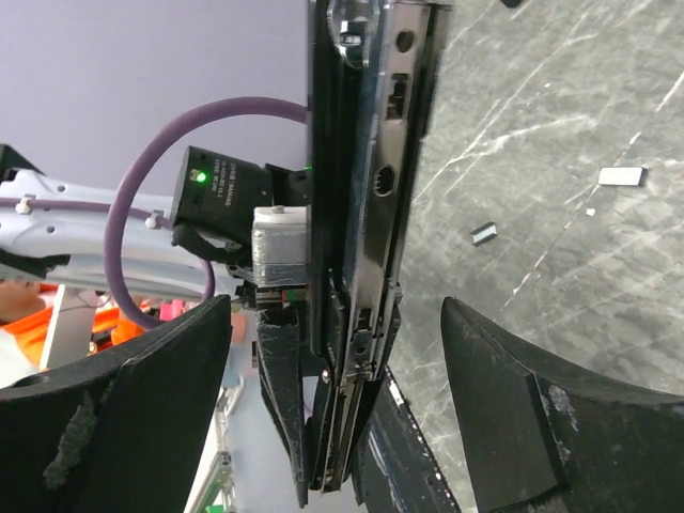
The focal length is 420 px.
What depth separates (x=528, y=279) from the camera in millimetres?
343

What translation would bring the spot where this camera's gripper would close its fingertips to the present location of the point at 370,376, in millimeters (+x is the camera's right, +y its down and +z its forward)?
(14, 33, 27)

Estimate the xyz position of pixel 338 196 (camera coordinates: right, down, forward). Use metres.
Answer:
(-0.004, -0.019, 0.136)

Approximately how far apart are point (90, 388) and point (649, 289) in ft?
1.003

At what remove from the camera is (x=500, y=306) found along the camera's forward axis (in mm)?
361

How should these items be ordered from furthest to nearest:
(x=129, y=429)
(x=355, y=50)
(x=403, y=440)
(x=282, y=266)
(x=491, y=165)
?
(x=403, y=440)
(x=491, y=165)
(x=282, y=266)
(x=355, y=50)
(x=129, y=429)

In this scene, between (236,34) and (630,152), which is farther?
(236,34)

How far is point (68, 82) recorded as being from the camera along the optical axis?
2.035 ft

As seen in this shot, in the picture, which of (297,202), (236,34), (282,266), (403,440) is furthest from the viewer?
(236,34)

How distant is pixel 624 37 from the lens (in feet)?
1.021

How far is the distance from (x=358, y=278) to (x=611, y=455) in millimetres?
92

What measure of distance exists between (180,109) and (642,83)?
64.0cm

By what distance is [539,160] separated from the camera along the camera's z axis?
1.167 ft

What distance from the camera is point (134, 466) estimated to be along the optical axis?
0.274ft

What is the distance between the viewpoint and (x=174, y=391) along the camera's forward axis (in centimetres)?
10.2

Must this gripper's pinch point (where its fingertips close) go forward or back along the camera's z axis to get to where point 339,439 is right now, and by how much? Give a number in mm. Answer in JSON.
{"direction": "forward", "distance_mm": 65}

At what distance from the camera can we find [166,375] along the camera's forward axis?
0.097 meters

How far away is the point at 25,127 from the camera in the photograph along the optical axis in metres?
0.637

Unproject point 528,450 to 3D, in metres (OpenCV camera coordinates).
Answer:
(0.032, 0.035, 0.074)

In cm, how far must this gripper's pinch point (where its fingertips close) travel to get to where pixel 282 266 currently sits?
3.7

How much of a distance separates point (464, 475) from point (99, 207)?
0.373 m

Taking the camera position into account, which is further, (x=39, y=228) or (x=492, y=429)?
(x=39, y=228)

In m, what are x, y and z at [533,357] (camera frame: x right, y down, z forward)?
(0.040, 0.022, 0.090)

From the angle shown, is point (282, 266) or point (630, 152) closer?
point (282, 266)

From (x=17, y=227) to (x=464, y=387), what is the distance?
0.348 metres

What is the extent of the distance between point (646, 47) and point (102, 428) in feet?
1.255

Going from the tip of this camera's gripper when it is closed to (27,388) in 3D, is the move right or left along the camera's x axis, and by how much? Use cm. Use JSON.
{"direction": "left", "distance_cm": 4.7}
